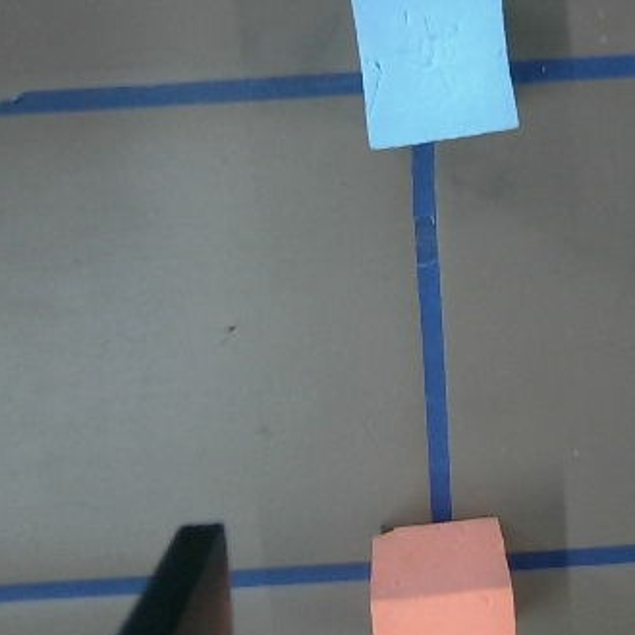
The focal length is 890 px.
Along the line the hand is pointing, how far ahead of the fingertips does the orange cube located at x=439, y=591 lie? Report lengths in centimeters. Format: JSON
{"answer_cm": 21.7}
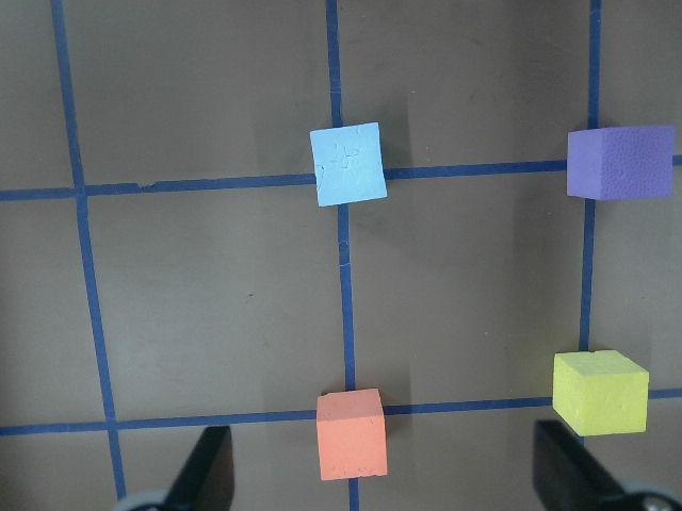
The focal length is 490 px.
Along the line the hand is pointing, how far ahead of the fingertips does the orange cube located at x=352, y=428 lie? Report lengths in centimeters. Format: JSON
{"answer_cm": 27.7}
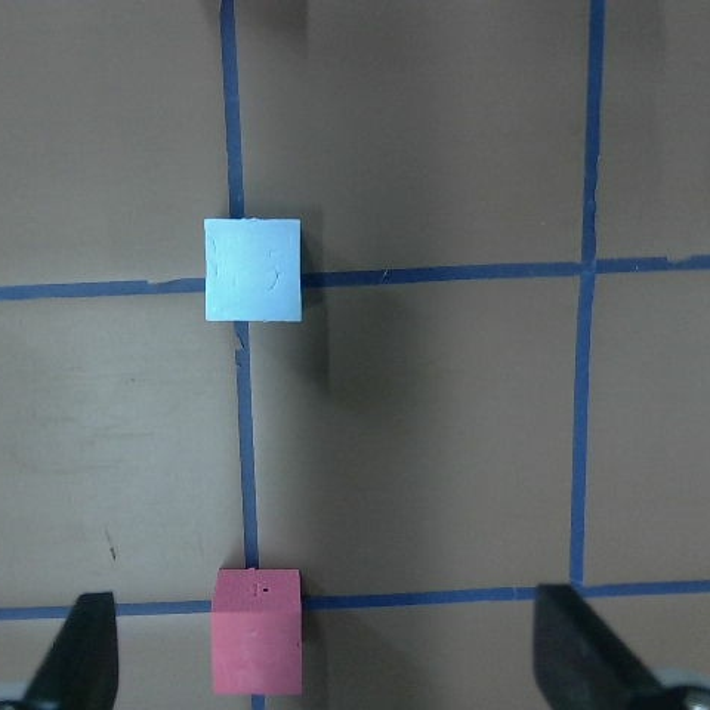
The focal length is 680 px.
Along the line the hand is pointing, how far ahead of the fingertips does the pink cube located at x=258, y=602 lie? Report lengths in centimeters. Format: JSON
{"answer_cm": 30.3}
